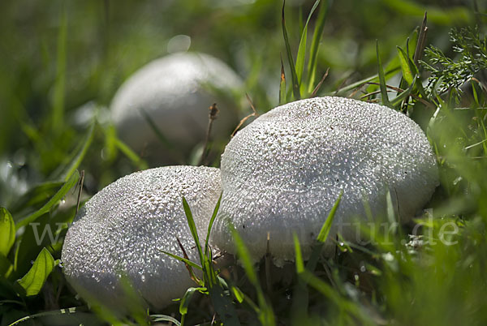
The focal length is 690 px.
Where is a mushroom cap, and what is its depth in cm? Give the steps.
Location: (317, 173)
Endpoints: (221, 202), (426, 140)
Span in pixels = √((426 - 221)² + (202 - 140)²) = 214 px
Actual span ≈ 8.5 cm
Distance = focal length × actual span / span in pixels = 690 × 8.5 / 214 = 27.4 cm
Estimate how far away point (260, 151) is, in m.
0.284
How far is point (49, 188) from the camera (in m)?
0.351
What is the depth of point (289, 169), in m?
0.275
